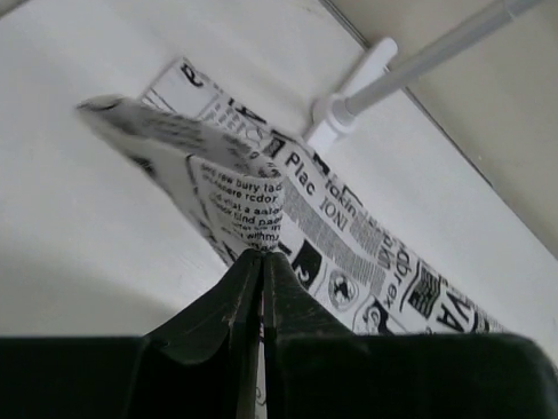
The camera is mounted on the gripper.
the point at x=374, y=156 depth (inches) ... 24.2
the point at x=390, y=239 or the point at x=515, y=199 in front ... point at x=390, y=239
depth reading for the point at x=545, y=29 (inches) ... 22.2
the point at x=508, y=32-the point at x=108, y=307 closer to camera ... point at x=108, y=307
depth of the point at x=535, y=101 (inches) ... 25.0
